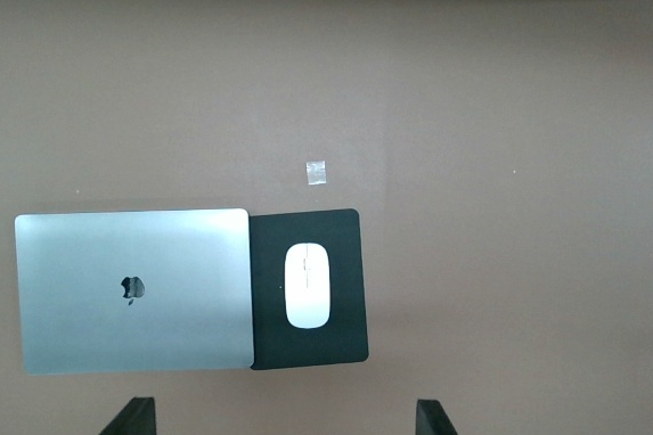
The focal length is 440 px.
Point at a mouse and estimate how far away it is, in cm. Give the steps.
Pixel: (308, 285)
Endpoints: (307, 243), (307, 328)
Apparent size = 328 − 243 = 85 px
True size ≈ 11.4 cm
Depth = focal length × true size ÷ apparent size = 440 × 11.4 ÷ 85 = 59.0 cm
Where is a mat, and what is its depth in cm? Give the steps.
Pixel: (340, 341)
Endpoints: (299, 213), (310, 365)
Apparent size = √((310 − 299)² + (365 − 213)²) = 152 px
True size ≈ 20.4 cm
Depth = focal length × true size ÷ apparent size = 440 × 20.4 ÷ 152 = 59.1 cm
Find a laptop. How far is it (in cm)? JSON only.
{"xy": [135, 289], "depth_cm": 57.2}
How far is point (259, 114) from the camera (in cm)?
57.8
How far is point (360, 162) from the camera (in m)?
0.58
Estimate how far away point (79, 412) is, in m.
0.59
